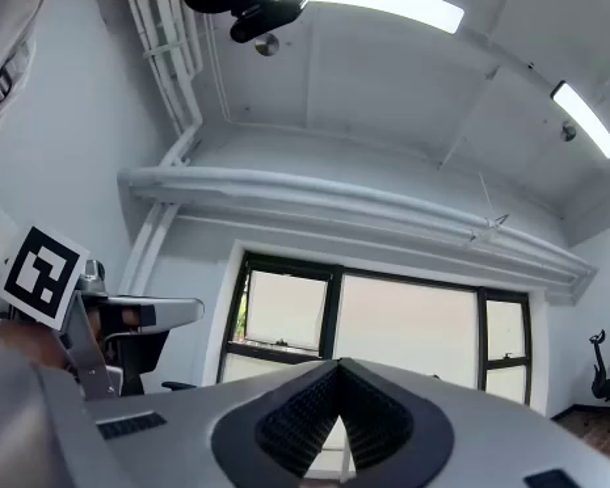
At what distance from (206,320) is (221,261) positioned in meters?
0.487

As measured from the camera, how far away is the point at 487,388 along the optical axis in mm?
1215

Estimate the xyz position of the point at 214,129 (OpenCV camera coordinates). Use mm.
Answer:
(-1114, -1374, 2201)

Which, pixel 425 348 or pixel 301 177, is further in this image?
pixel 425 348

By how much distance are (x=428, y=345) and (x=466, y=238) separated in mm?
1095

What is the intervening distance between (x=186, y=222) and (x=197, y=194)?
0.446 metres

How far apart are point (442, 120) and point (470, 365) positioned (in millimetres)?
2640

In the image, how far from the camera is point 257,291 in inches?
77.80

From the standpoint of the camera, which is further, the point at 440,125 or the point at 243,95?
the point at 243,95

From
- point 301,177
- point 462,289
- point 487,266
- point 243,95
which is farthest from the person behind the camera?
point 243,95

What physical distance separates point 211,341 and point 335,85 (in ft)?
8.336

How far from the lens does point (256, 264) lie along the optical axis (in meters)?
1.901

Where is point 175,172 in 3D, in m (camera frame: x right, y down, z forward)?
(-0.983, -0.541, 1.377)

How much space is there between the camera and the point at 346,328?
1671 millimetres

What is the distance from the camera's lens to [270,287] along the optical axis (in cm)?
197.3

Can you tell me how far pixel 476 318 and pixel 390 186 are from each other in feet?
5.669

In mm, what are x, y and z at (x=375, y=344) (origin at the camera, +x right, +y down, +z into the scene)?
(628, 918, 1589)

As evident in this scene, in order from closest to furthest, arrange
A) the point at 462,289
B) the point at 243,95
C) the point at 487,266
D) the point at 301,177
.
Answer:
the point at 301,177 < the point at 487,266 < the point at 462,289 < the point at 243,95

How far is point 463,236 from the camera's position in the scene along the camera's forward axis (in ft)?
4.278

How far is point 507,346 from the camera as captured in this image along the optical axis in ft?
4.508

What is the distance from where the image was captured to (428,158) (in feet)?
6.290

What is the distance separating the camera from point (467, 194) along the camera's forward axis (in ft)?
5.693

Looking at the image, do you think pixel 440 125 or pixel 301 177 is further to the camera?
pixel 440 125
